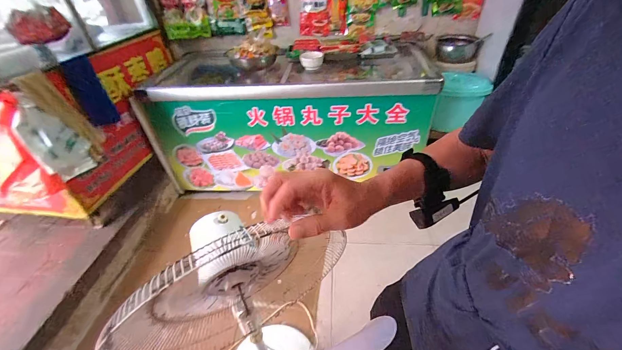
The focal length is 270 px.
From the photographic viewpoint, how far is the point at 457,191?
427 millimetres

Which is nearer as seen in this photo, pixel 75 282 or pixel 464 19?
pixel 75 282

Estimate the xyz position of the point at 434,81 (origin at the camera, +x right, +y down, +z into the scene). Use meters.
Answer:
(0.612, -0.465, 1.357)

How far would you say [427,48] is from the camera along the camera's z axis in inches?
69.53

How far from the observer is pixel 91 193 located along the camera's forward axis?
4.445 feet

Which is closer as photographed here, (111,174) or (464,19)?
(111,174)

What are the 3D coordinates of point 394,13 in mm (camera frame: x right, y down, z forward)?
(501, -977, 1649)

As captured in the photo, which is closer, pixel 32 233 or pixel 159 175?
pixel 32 233

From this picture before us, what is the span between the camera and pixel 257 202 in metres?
1.852

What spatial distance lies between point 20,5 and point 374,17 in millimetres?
1681

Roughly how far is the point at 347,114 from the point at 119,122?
1298 mm

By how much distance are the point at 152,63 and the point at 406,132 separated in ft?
5.578

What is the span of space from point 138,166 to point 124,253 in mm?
485

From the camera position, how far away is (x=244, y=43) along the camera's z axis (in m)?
1.607

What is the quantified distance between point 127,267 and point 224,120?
963 mm

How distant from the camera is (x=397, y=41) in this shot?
5.618ft

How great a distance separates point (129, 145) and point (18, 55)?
1.860ft

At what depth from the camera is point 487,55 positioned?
1.622 m

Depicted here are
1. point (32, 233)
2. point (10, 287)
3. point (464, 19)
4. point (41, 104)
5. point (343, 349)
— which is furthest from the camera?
point (464, 19)

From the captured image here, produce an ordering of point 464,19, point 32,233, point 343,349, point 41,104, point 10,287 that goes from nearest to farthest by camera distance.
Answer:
1. point 343,349
2. point 41,104
3. point 10,287
4. point 32,233
5. point 464,19

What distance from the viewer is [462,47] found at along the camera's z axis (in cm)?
166.6

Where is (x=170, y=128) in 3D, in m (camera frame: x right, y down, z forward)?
(-0.844, -0.279, 1.646)

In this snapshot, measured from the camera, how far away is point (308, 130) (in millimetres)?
1598
